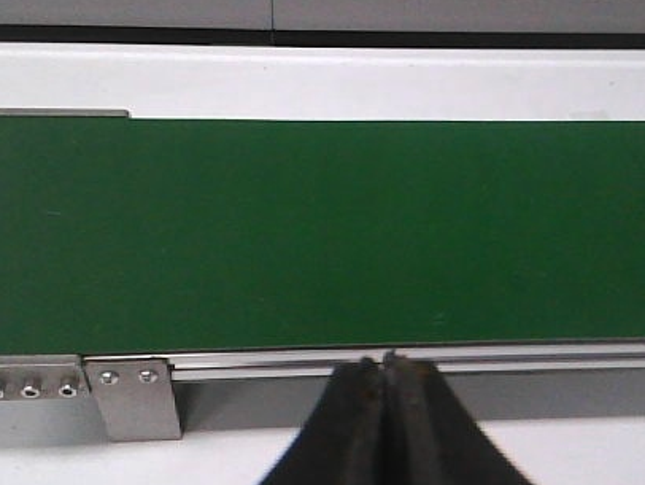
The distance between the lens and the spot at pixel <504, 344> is 0.339 meters.
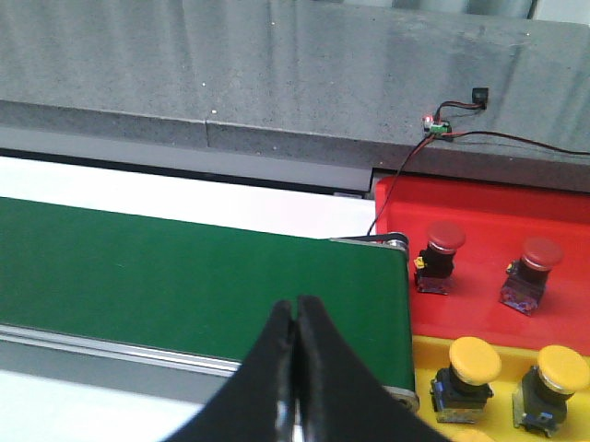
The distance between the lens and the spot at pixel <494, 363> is 0.337 meters.
